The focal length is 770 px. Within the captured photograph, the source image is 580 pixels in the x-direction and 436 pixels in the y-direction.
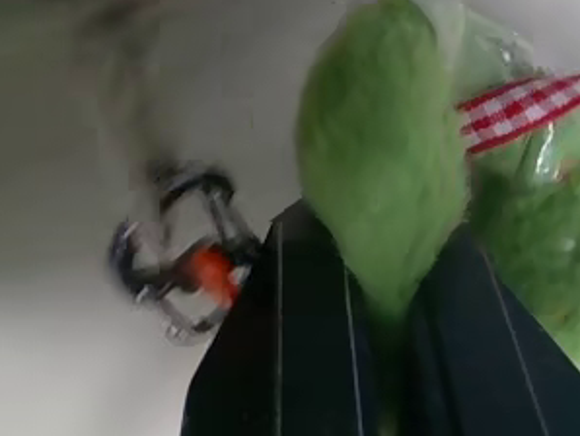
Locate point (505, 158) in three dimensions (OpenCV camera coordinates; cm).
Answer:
(2.9, -0.8, 10.5)

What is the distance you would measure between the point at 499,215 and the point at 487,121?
0.042 feet

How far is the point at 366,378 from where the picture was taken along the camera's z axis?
6.3 cm

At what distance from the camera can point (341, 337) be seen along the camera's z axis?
6.4cm

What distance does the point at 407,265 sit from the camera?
0.224 feet

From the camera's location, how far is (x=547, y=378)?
6.5 cm

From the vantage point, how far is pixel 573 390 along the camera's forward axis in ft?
0.213

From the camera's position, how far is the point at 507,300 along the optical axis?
6.7 centimetres

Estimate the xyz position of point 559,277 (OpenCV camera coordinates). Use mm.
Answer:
(37, 8, 107)

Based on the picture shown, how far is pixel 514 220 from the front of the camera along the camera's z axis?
0.106 m

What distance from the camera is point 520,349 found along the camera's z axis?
65 mm

